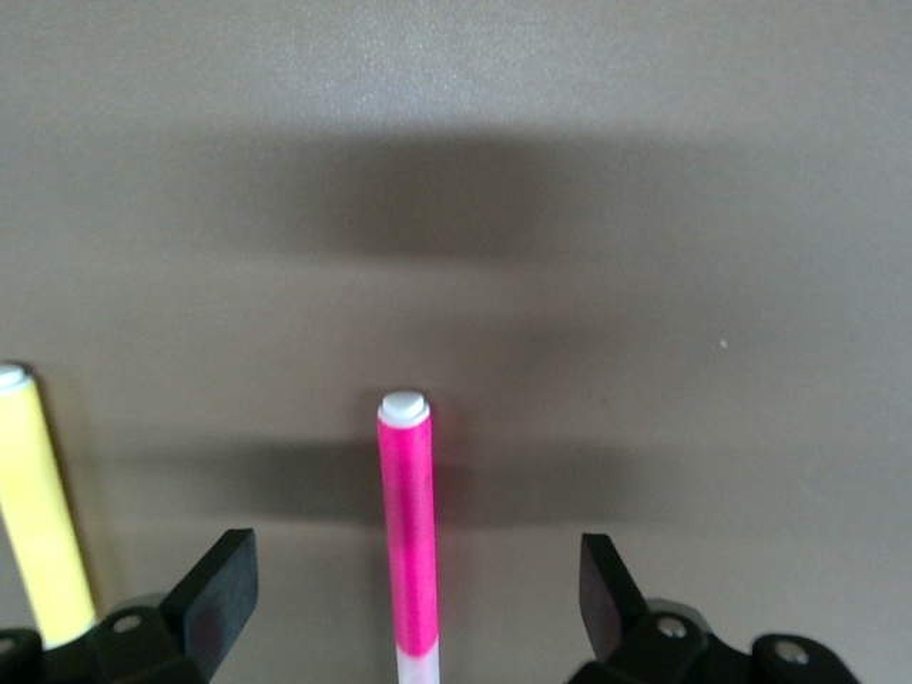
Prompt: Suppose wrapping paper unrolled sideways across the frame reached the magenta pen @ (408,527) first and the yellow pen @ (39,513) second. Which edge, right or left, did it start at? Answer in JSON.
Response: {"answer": "right"}

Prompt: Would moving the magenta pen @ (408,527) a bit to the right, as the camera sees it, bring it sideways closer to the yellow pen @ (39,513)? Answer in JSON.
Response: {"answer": "no"}

